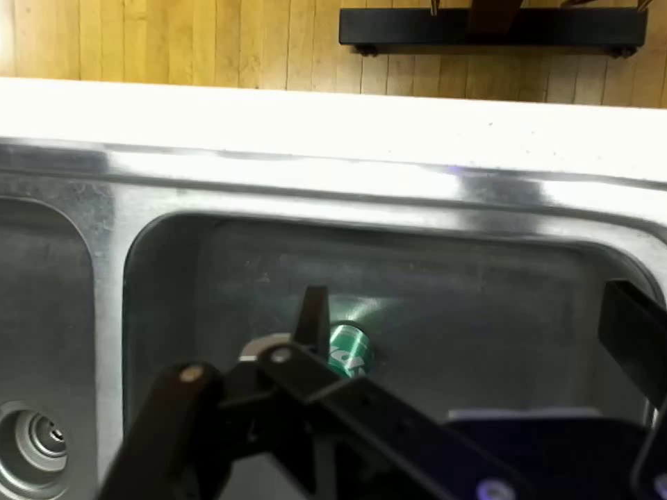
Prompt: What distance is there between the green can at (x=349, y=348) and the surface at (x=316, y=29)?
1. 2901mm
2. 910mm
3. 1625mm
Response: 2

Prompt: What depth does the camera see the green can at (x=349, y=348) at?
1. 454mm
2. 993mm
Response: 1

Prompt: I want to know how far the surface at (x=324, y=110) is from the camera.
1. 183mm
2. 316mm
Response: 2

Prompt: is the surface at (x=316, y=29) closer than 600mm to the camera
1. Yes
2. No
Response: 2

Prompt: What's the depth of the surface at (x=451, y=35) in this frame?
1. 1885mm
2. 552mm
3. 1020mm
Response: 3

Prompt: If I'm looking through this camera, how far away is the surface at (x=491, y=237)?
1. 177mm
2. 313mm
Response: 2

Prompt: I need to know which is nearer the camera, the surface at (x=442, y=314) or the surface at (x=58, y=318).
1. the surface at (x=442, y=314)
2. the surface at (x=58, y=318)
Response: 1

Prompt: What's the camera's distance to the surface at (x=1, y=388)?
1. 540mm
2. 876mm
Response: 1

